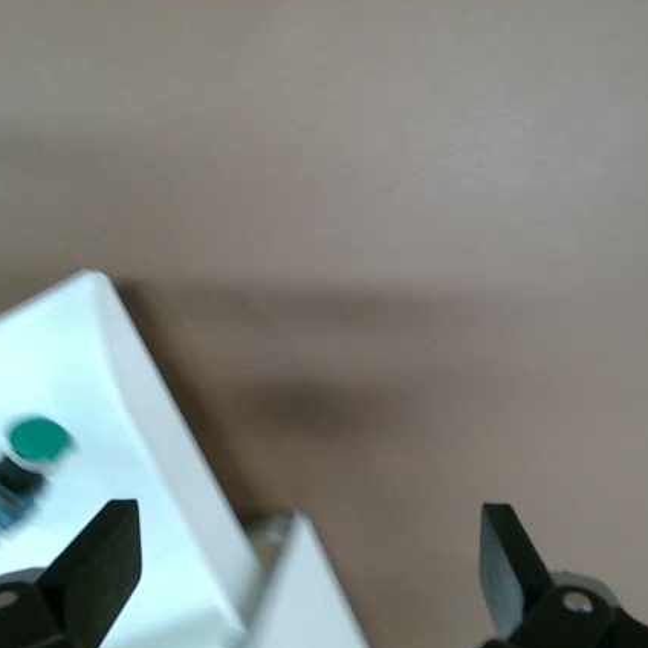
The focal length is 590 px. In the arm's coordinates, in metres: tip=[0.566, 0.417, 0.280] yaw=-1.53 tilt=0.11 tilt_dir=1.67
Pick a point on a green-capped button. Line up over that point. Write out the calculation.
Green-capped button: pixel (37, 439)
Spot straight below the gripper: (378, 339)
Gap right in the picture ≈ -0.215 m
Gap up in the picture ≈ -0.051 m
Picture right, in the arm's axes = (cos(yaw), sin(yaw)) = (cos(-1.53), sin(-1.53)) = (0.041, -0.999)
Picture up, in the arm's axes = (-sin(yaw), cos(yaw)) = (0.999, 0.041)
Move = gap right · picture right + gap up · picture up = -0.215 · (0.041, -0.999) + (-0.051) · (0.999, 0.041) = (-0.060, 0.213) m
Goal = tip + move = (0.566, 0.417) + (-0.060, 0.213) = (0.506, 0.630) m
Distance to move = √((-0.060)² + 0.213²) = 0.221 m
Lined up already (within 0.02 m)? 0.221 ≥ 0.02, so no
